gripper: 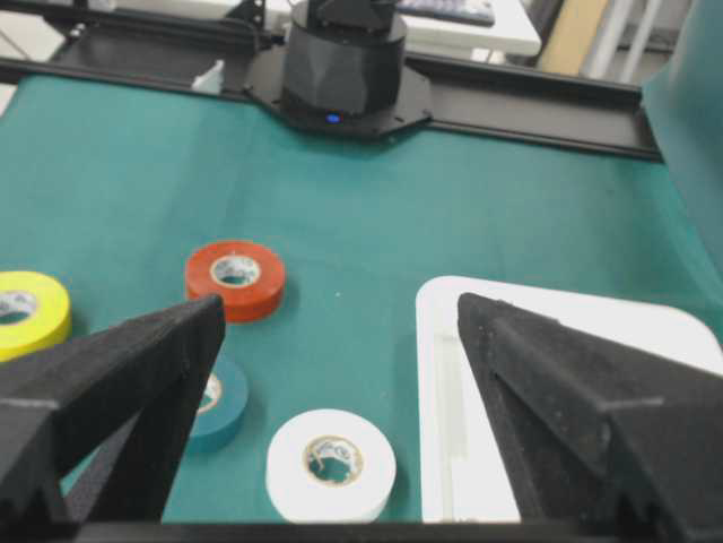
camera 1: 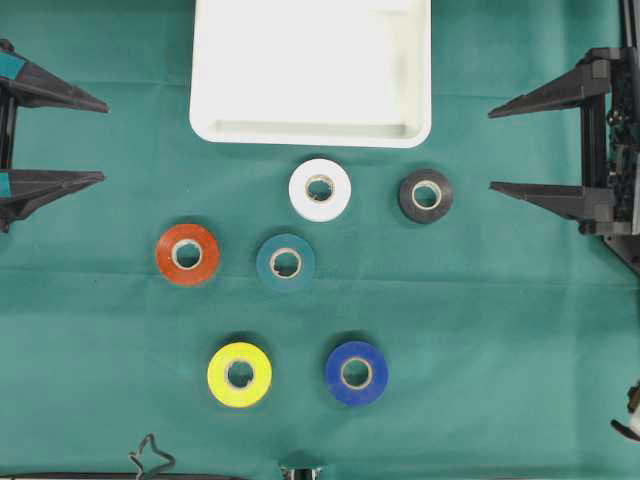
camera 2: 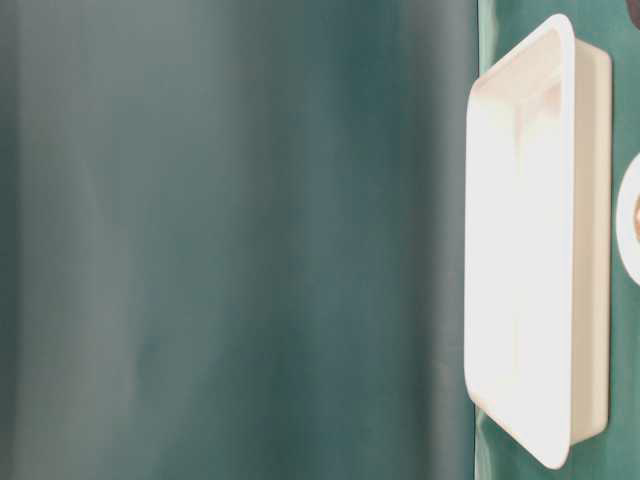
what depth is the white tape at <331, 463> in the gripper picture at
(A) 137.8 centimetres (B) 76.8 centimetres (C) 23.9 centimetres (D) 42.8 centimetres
(D) 42.8 centimetres
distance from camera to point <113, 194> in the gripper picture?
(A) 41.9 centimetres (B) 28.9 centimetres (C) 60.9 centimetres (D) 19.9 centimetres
(C) 60.9 centimetres
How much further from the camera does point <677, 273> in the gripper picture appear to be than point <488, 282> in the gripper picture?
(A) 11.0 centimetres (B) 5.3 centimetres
(A) 11.0 centimetres
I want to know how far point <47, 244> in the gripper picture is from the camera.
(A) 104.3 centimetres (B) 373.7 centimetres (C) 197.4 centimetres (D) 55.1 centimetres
(D) 55.1 centimetres
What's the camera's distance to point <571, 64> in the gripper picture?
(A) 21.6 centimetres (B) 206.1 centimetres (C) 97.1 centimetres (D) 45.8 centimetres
(B) 206.1 centimetres
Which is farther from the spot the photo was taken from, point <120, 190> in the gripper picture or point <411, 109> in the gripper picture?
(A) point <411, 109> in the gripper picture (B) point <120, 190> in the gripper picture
(A) point <411, 109> in the gripper picture
